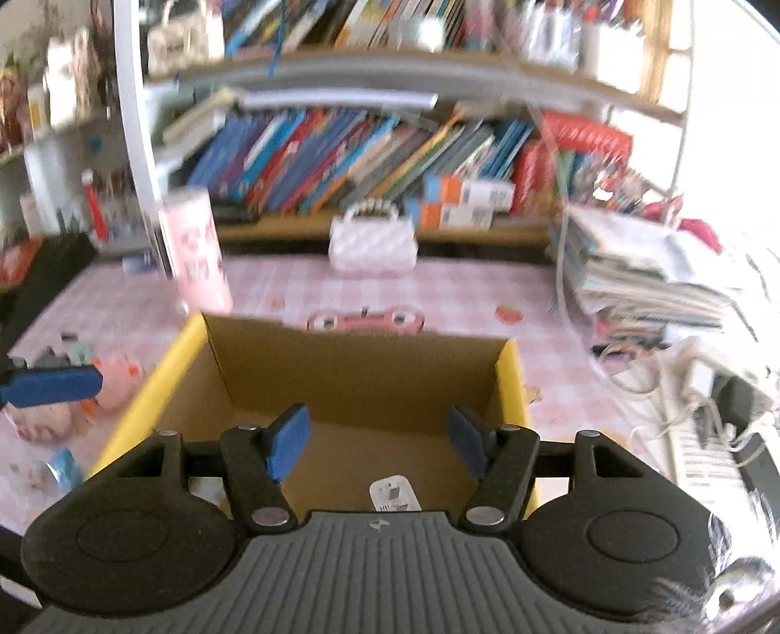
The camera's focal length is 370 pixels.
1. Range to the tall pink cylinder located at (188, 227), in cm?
I'd estimate 35.2 centimeters.
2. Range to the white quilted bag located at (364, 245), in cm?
I'd estimate 50.1 centimeters.
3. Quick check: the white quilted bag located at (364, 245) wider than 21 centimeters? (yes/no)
No
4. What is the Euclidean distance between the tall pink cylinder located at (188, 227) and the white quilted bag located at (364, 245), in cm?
~24.1 centimeters
